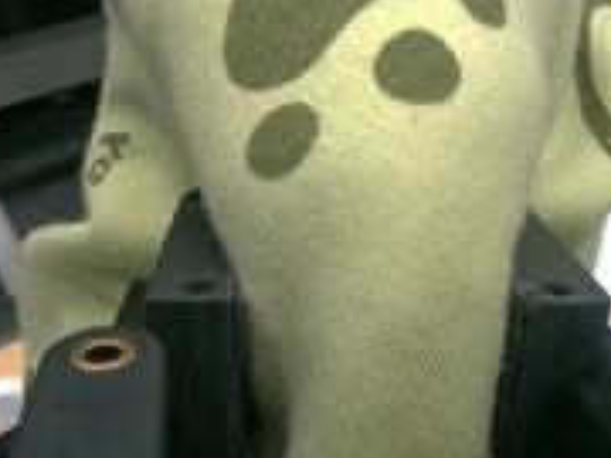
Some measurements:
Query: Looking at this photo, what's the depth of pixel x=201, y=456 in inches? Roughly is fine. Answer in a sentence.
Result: The estimated depth of pixel x=201, y=456 from the camera is 3 in.
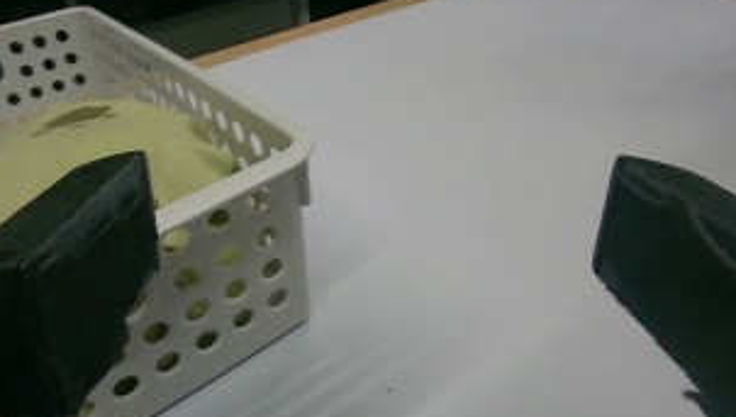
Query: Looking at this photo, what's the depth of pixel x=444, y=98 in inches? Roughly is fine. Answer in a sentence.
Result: The estimated depth of pixel x=444, y=98 from the camera is 15 in.
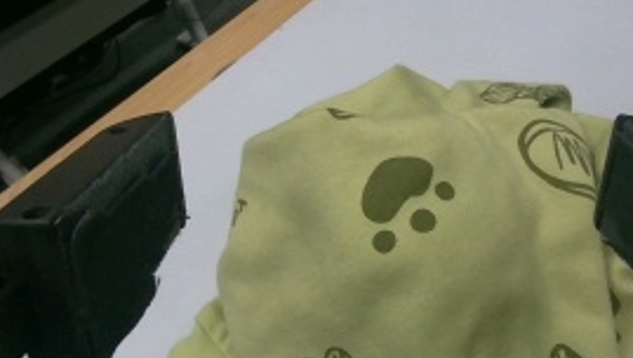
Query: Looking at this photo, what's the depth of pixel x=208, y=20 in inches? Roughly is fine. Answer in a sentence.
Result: The estimated depth of pixel x=208, y=20 from the camera is 80 in.
